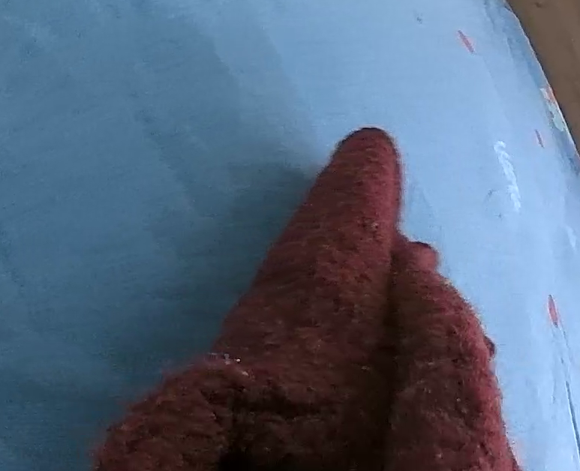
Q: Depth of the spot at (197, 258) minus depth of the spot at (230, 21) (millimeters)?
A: -64mm.
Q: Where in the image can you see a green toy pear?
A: Not visible.
